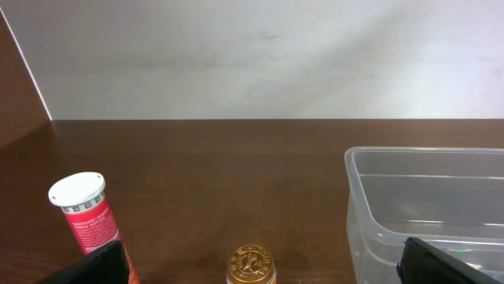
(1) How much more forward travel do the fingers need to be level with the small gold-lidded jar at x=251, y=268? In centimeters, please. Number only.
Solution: 10.0
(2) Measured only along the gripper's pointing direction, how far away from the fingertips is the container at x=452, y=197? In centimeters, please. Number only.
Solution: 19.2
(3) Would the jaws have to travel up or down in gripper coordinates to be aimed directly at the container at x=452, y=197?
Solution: down
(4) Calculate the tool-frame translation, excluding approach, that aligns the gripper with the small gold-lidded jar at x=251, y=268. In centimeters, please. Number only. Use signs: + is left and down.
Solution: 1.3, 11.9
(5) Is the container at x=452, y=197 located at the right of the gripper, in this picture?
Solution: yes
